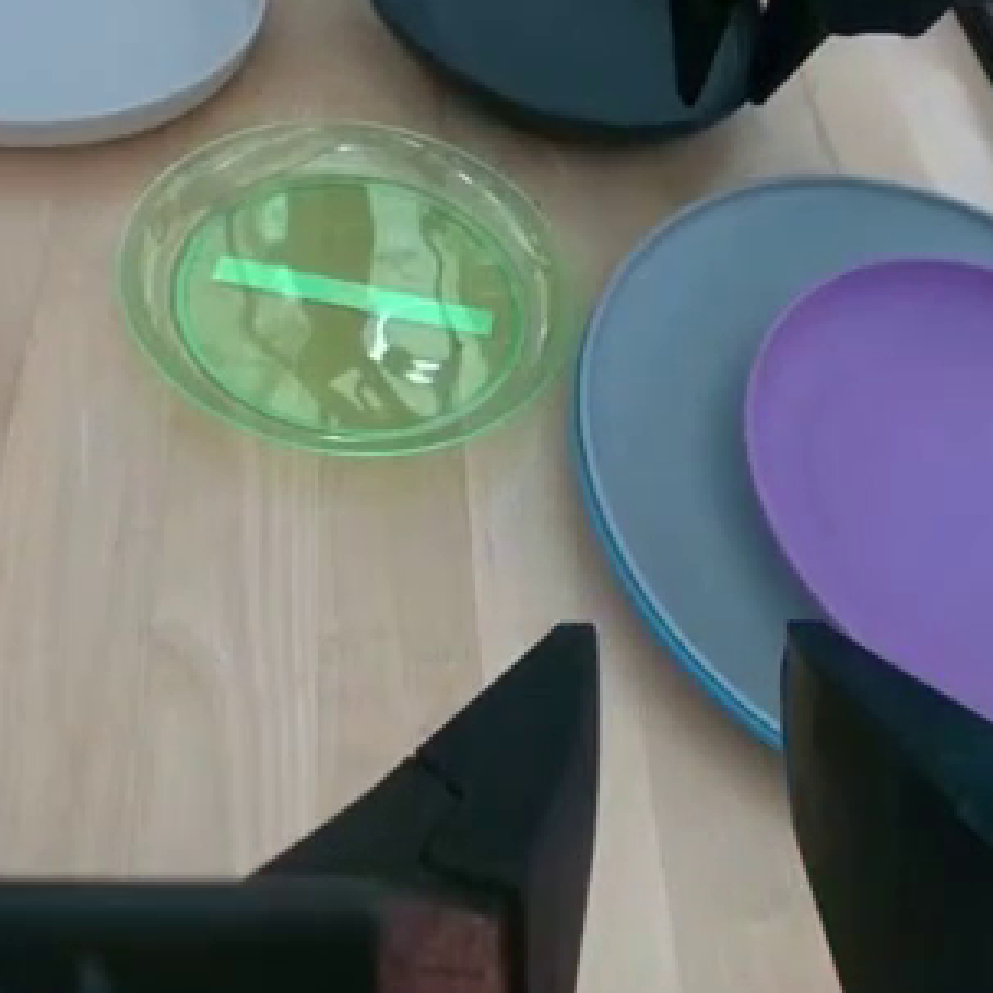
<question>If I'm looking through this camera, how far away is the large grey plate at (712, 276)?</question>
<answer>41.2 centimeters.</answer>
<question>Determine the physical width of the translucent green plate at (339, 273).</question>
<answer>15.7 centimeters.</answer>
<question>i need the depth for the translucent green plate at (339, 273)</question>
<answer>38.4 centimeters.</answer>
